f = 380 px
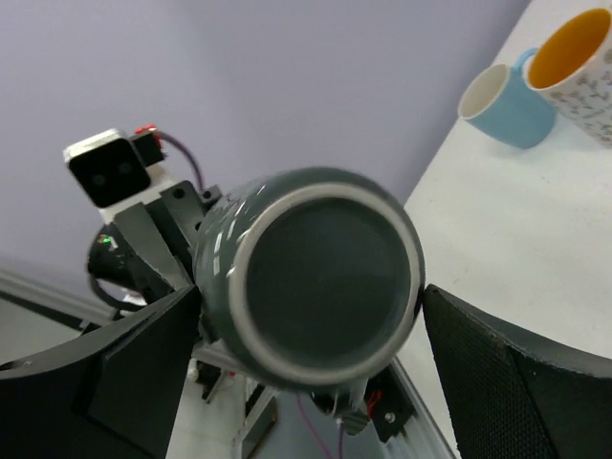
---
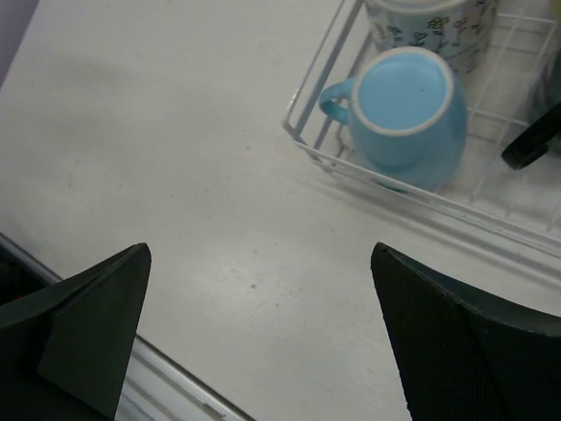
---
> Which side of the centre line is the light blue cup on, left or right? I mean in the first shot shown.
right
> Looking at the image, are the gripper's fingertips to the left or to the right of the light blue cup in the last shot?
left
